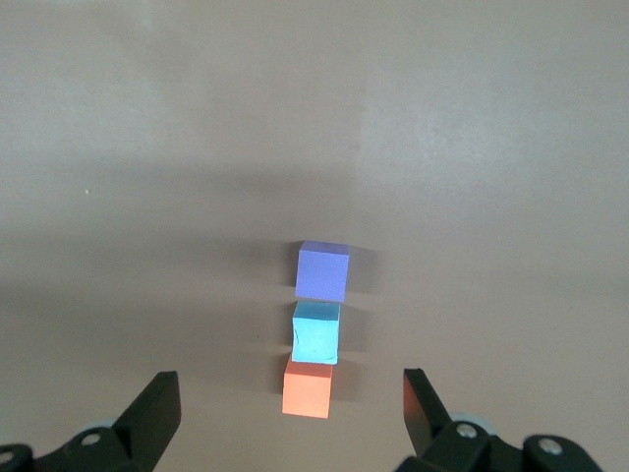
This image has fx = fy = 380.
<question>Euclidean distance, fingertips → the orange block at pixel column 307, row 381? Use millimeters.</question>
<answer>Looks like 354 millimeters.</answer>
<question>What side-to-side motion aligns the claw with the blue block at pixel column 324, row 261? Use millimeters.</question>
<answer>I'd say 23 millimeters right.</answer>
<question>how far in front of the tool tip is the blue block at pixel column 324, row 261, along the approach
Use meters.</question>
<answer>0.294 meters forward.</answer>
